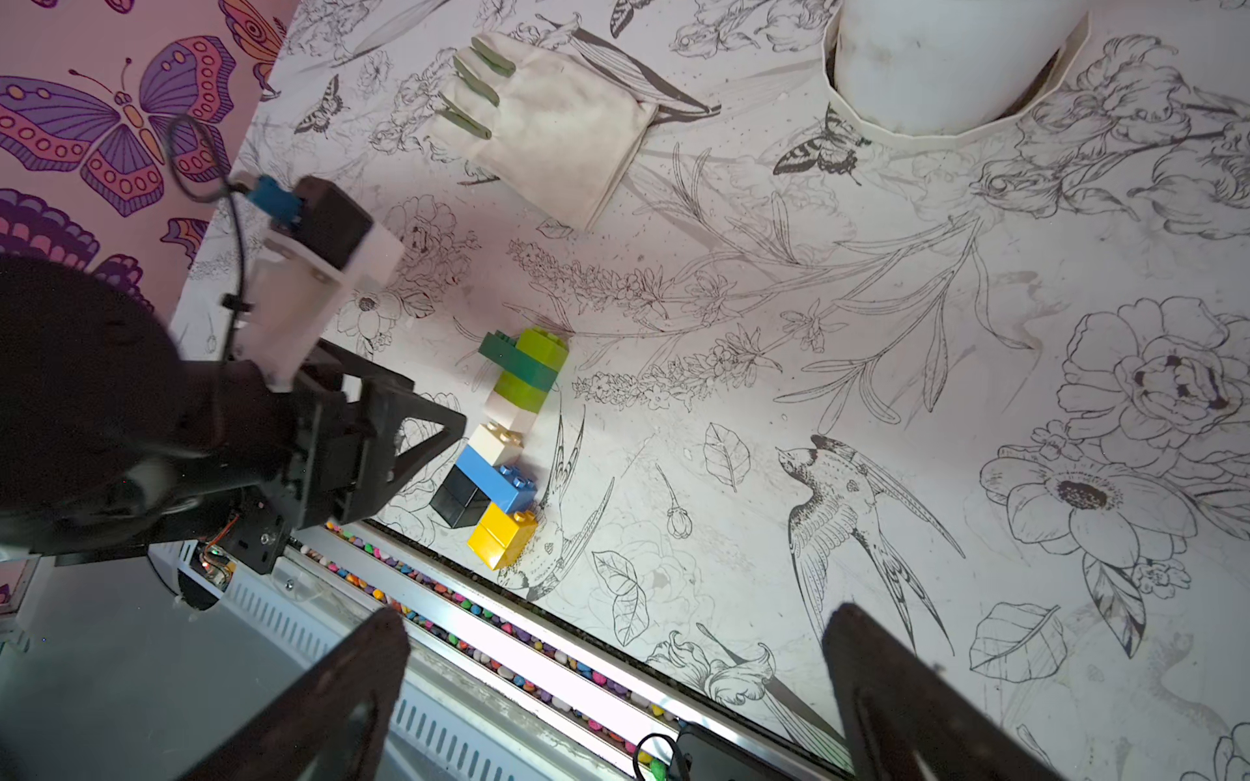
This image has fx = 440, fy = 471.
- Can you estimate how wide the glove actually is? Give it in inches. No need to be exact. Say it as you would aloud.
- five inches
